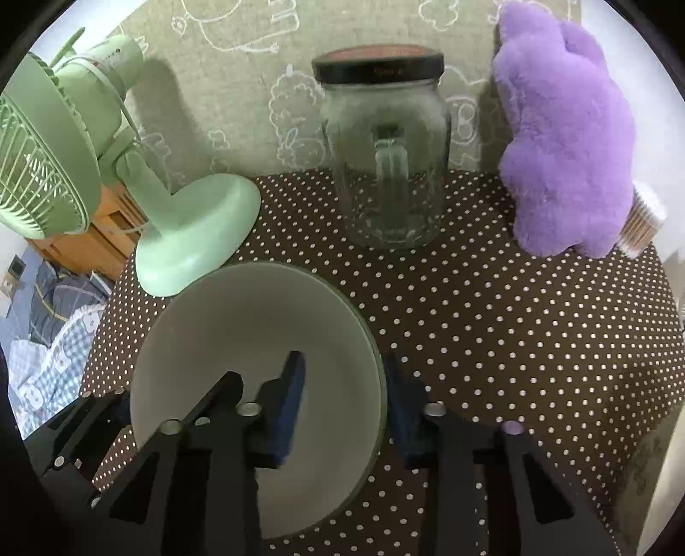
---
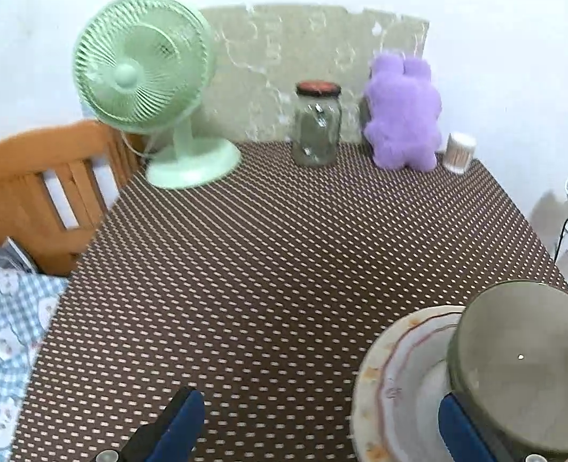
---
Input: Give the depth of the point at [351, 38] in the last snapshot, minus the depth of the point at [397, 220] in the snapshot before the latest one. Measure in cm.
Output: 34.9
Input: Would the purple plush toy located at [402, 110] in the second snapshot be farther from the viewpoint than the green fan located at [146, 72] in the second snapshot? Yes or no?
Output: yes
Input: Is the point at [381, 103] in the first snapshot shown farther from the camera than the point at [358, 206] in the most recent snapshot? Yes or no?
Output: no
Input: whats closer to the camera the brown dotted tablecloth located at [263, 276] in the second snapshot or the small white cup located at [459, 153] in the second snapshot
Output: brown dotted tablecloth
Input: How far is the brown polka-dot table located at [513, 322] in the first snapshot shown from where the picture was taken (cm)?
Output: 14.7
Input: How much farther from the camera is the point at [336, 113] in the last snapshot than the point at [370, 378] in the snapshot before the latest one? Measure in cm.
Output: 39.4
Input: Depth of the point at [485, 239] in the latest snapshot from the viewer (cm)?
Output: 40.4
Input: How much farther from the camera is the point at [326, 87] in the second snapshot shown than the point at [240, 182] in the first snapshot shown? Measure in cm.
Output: 22.1
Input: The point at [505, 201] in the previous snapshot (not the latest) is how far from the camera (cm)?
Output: 19.8
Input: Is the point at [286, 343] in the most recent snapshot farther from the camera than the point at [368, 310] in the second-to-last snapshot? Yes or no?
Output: yes
